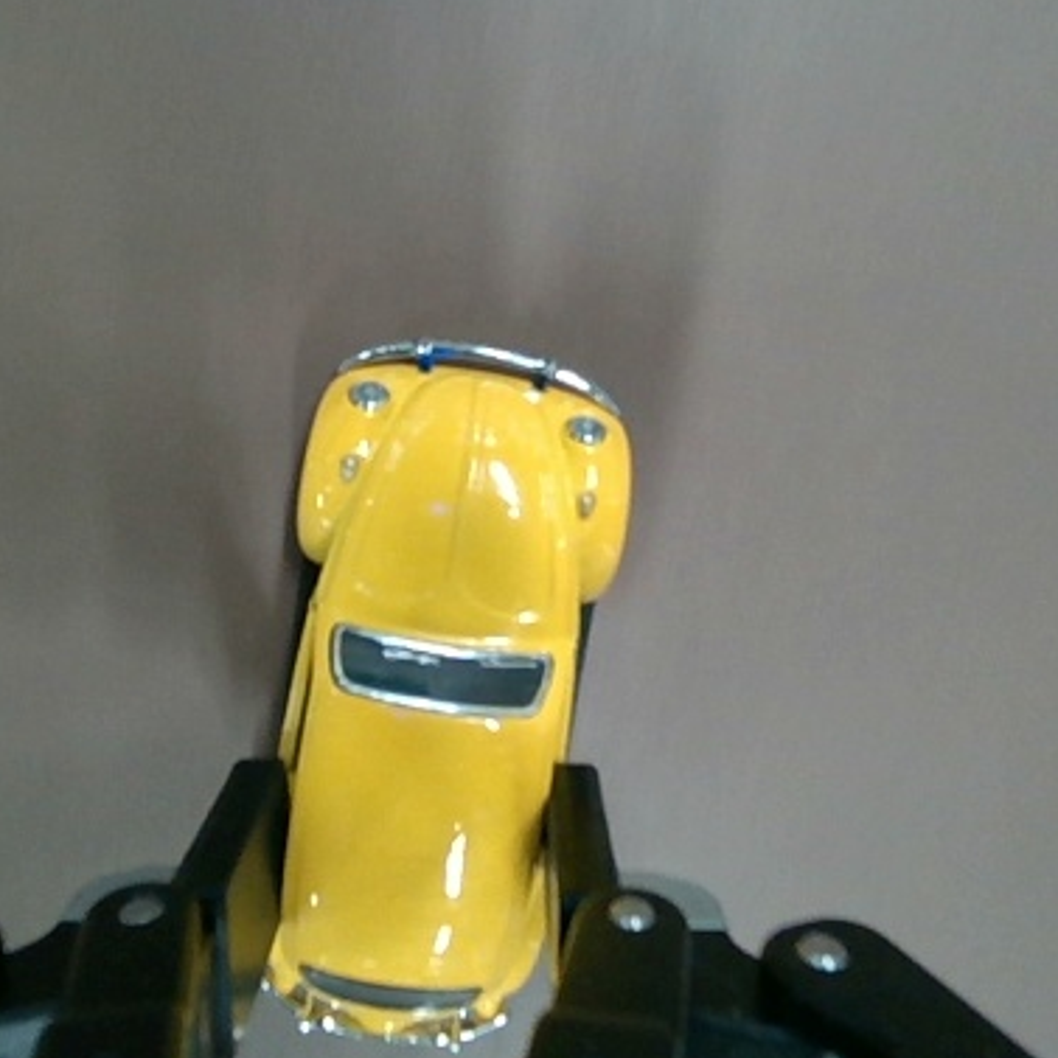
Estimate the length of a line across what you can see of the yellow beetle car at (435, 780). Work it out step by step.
Physical span ≈ 9.4 cm
Edges: (410, 1039), (479, 347)
Span in pixels = √((479 - 410)² + (1039 - 347)²) = 695 px
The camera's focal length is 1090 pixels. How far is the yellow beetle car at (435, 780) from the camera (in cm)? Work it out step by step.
Depth = focal length · physical span / span in pixels = 1090 · 9.4 / 695 = 14.7 cm
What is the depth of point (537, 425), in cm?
14.3
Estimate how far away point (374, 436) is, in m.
0.15
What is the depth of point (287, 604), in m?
0.17
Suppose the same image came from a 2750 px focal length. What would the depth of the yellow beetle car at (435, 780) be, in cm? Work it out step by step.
Depth = focal length · physical span / span in pixels = 2750 · 9.4 / 695 = 37.2 cm
